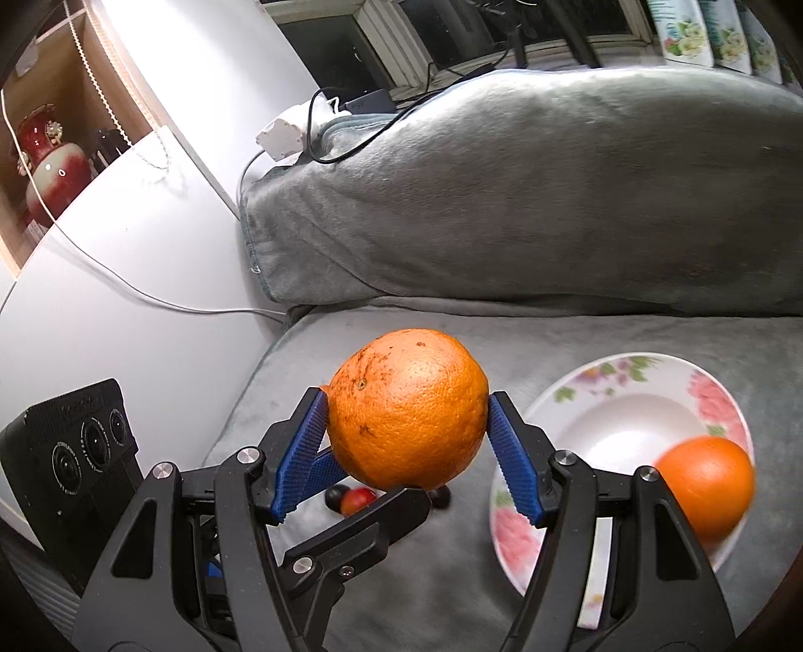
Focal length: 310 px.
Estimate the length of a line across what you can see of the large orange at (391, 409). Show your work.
True span ≈ 6.0 cm
Endpoints: (328, 409), (487, 409)
Span in pixels = 487 − 328 = 159 px
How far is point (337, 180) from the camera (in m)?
0.260
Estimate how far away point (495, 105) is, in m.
0.161
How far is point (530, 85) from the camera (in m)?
0.146
